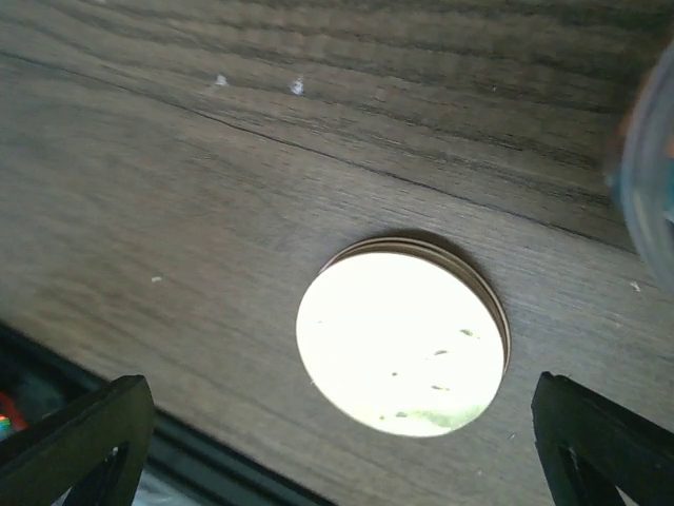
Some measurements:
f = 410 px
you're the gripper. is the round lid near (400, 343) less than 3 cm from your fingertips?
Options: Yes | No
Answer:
No
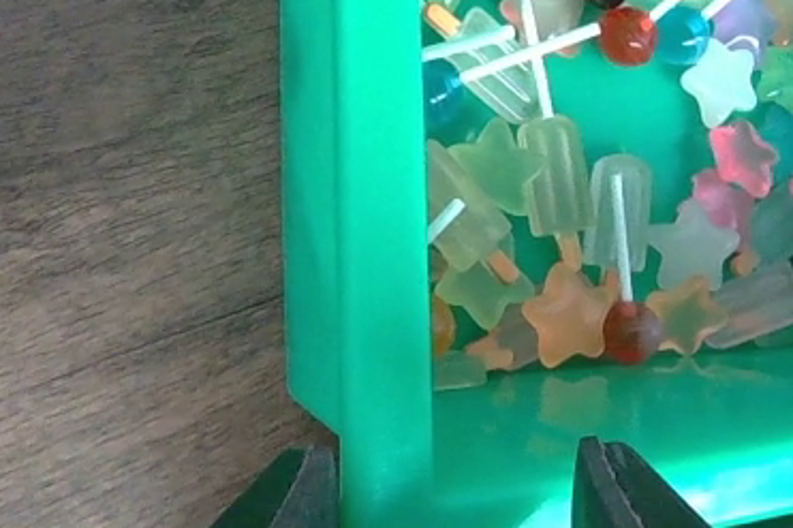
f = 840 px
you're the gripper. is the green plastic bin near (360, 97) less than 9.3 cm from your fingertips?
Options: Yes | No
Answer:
Yes
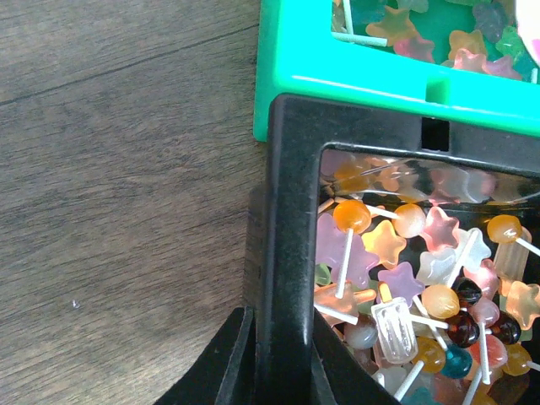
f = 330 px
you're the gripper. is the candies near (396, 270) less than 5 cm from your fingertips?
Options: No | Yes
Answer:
No
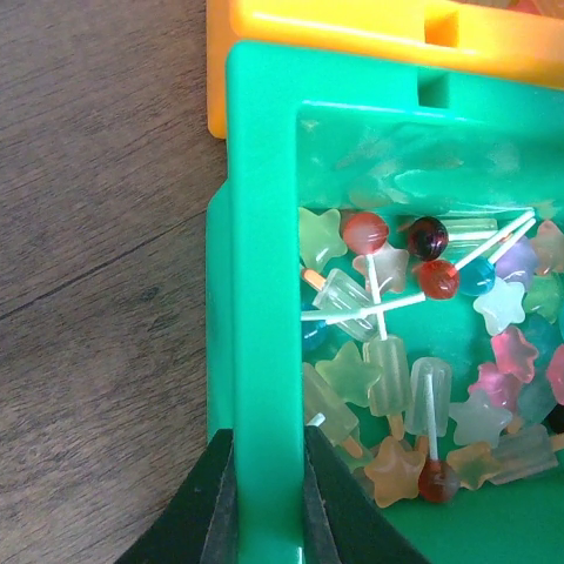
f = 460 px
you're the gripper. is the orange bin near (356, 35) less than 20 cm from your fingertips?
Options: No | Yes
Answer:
Yes
